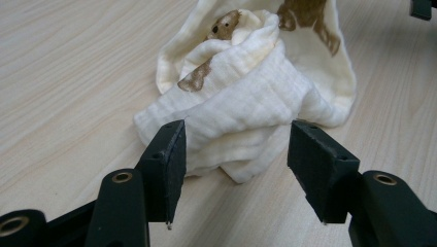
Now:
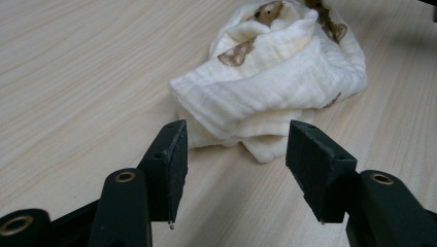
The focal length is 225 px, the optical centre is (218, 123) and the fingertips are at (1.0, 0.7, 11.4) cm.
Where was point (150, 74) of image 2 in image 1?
[132, 72]
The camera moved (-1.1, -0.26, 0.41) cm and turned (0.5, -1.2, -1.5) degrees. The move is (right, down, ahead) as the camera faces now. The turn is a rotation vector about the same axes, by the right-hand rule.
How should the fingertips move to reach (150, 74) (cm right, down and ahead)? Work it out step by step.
In image 1: (132, 72)
Lens distortion: small, but the parallax is too slight for a reliable depth
Depth by eye ~ 18.6 cm
Right of the camera = (x - centre x) * depth / focal length = (150 - 218) * 18.6 / 225 = -5.6 cm
Down from the camera = (y - centre y) * depth / focal length = (74 - 123) * 18.6 / 225 = -4.1 cm
Offset = (right, down, depth) - fingertips = (-5.6, -4.1, 18.6) - (1.0, 0.7, 11.4) = (-6.6, -4.8, 7.2) cm
Would closing now pinch that exact spot? no
